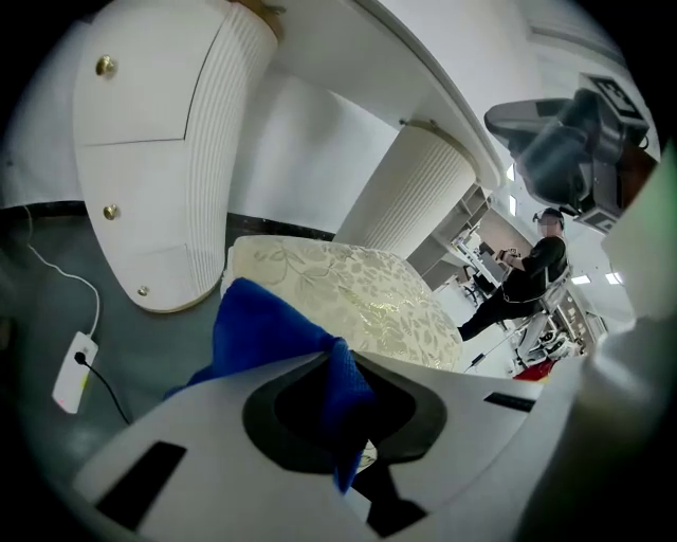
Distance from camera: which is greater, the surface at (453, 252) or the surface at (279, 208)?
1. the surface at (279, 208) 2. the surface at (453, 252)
2
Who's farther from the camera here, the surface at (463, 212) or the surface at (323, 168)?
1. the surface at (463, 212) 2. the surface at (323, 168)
1
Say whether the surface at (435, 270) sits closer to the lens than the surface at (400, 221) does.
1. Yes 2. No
2
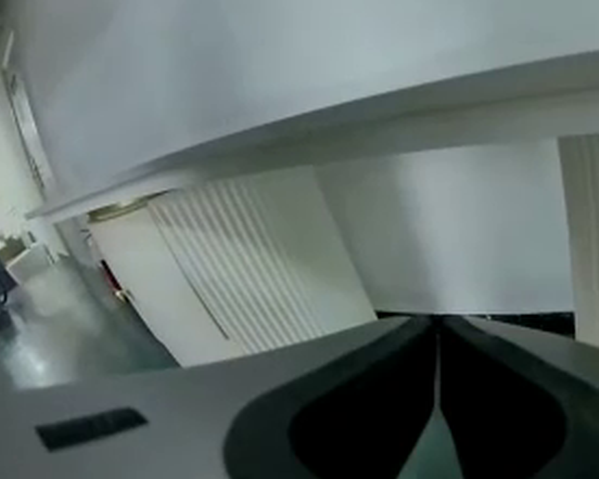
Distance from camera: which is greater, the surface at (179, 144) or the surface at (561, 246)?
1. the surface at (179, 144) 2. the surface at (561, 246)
1
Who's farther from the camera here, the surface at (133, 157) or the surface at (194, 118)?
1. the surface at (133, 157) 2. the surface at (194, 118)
1
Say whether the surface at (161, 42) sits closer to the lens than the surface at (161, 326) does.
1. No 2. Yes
1
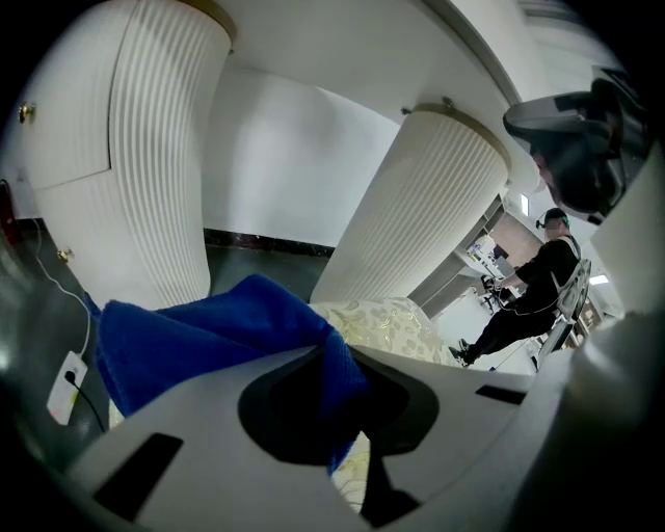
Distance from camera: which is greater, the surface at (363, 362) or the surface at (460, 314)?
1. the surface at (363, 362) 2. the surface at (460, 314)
2
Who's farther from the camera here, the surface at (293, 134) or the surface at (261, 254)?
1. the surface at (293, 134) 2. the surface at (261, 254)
2
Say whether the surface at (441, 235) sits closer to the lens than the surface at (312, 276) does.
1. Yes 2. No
1
